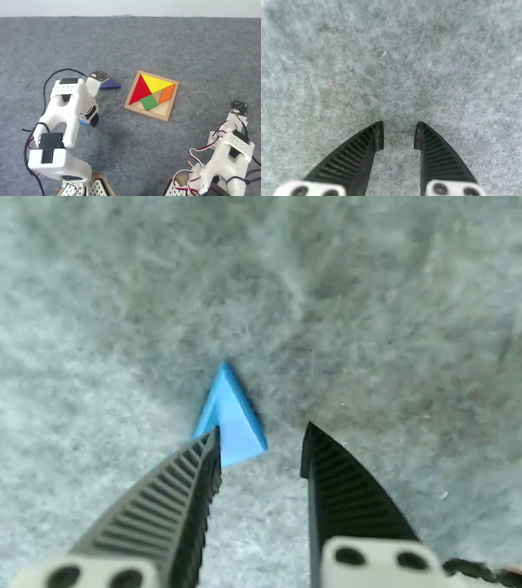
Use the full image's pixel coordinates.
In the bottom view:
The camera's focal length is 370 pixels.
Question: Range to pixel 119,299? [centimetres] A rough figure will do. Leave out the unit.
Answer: 10

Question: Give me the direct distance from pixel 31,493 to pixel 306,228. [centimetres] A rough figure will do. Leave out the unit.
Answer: 12

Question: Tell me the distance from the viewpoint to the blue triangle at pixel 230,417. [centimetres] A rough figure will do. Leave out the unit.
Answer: 11

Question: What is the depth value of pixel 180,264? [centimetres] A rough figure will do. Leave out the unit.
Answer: 10

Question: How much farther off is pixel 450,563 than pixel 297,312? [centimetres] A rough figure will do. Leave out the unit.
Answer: 8

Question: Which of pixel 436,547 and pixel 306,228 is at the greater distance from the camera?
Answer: pixel 436,547

